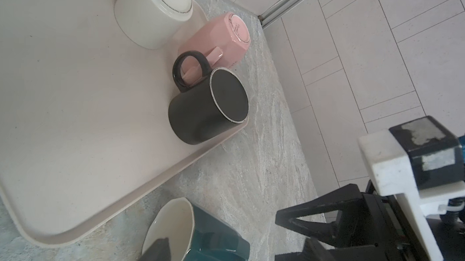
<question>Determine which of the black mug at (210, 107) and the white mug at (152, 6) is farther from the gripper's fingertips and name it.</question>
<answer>the white mug</answer>
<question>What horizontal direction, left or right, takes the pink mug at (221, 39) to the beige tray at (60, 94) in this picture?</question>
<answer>left</answer>
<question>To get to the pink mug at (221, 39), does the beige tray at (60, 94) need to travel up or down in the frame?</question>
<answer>up</answer>
